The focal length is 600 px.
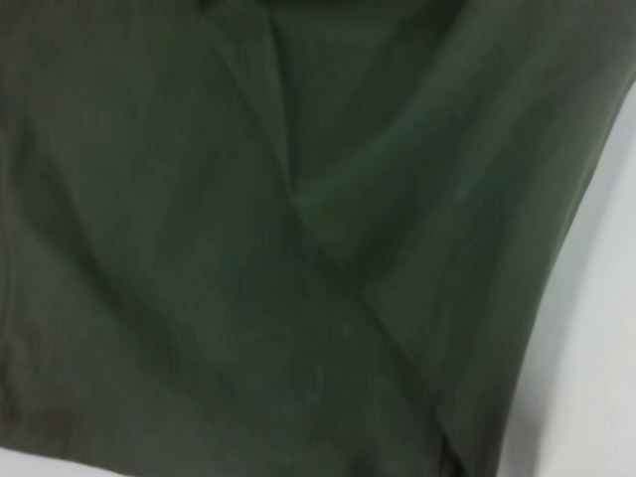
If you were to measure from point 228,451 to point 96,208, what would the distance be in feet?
0.294

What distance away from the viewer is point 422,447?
191mm

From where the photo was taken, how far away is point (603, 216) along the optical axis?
0.625ft

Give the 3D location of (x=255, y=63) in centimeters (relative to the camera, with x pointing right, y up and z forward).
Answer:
(-2.2, 5.7, 19.6)

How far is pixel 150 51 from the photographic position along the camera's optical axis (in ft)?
0.651

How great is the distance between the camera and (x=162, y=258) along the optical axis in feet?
0.643

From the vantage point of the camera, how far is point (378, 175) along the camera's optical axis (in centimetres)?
19.2

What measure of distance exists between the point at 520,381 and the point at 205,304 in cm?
10.3

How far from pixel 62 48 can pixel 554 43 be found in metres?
0.158

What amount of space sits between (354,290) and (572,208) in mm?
73

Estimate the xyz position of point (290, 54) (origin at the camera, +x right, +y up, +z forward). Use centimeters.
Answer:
(-1.1, 6.0, 19.5)

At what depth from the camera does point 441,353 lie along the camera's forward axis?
0.191m

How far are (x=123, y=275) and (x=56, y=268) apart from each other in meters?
0.021

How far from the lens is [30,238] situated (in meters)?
0.196

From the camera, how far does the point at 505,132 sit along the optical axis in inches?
7.48

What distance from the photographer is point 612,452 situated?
19.0 centimetres

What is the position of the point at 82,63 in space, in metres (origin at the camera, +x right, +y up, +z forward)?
(-0.079, 0.058, 0.199)

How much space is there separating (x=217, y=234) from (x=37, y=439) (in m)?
0.089
